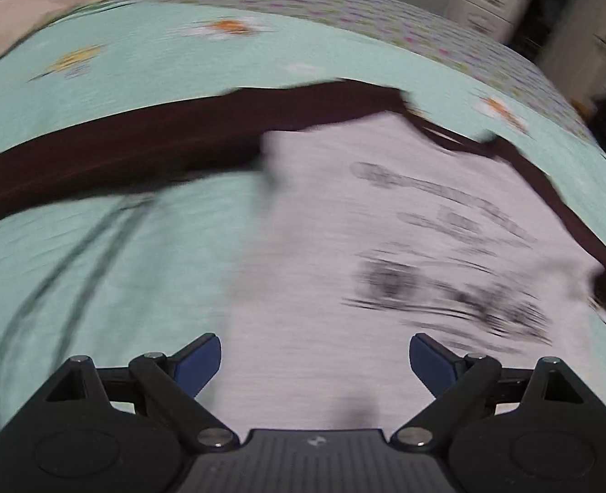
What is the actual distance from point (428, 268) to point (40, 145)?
416 millimetres

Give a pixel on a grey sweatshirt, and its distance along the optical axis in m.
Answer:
[321, 271], 0.259 m

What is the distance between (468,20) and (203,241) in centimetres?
240.3

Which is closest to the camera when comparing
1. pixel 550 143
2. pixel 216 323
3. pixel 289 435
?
pixel 289 435

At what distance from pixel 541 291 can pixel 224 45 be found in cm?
57.8

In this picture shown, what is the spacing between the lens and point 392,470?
48 mm

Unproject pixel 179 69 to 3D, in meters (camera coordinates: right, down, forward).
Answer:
(-0.180, -0.256, 0.420)

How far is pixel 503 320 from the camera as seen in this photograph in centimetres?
26.2

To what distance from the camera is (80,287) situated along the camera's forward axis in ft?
0.706

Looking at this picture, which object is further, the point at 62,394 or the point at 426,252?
the point at 426,252

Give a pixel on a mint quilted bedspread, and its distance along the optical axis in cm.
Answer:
(83, 261), 22.7 cm

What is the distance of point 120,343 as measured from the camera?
20.0 cm

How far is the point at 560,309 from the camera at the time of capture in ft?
0.931

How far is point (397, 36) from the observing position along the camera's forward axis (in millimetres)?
734

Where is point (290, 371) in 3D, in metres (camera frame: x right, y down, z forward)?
(-0.008, 0.081, 0.211)

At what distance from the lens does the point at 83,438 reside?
1.97 inches

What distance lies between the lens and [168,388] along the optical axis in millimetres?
77

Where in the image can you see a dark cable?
(61, 271)

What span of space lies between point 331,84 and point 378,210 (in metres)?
0.208

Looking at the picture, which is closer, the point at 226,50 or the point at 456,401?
the point at 456,401
